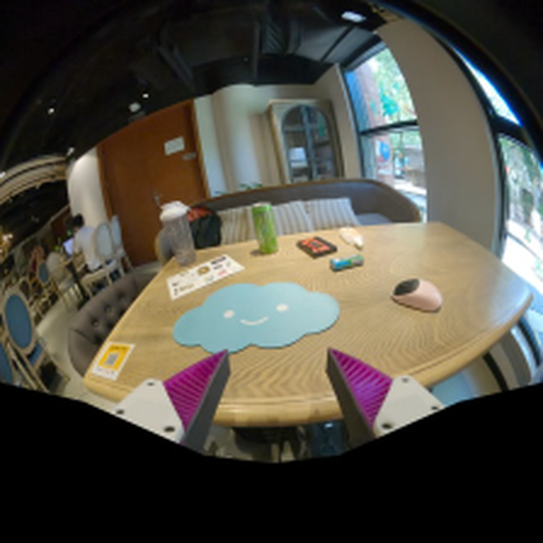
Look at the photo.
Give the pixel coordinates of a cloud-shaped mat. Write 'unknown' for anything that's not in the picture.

(253, 313)

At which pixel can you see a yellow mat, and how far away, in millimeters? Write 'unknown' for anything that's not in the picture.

unknown

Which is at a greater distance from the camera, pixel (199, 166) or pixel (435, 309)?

In this photo, of pixel (199, 166) and pixel (435, 309), the more distant one is pixel (199, 166).

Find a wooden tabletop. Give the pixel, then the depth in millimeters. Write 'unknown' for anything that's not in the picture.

(364, 321), 326 millimetres

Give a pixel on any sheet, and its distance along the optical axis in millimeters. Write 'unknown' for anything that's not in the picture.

(204, 277), 572 millimetres

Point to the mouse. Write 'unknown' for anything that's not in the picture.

(418, 294)

